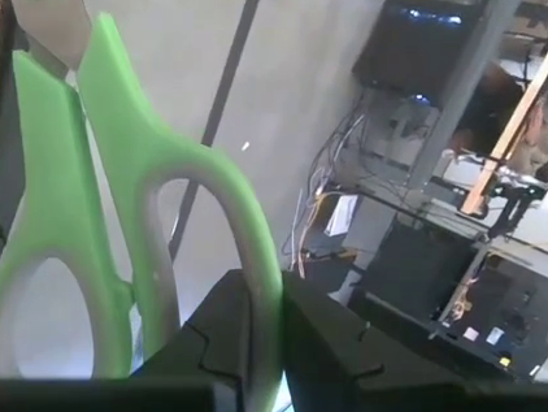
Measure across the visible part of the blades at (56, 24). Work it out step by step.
True size ≈ 1.5 cm
Opposite edges: (29, 34), (88, 13)
Size in the image = √((88 − 29)² + (34 − 13)²) = 63 px
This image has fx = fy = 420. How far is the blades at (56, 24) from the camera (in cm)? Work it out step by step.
Depth = focal length × true size / size in the image = 420 × 1.5 / 63 = 10.0 cm
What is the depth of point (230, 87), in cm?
162.7
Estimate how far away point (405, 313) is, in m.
2.956
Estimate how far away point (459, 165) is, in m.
2.307
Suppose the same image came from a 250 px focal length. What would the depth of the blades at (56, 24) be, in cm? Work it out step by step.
Depth = focal length × true size / size in the image = 250 × 1.5 / 63 = 6.0 cm
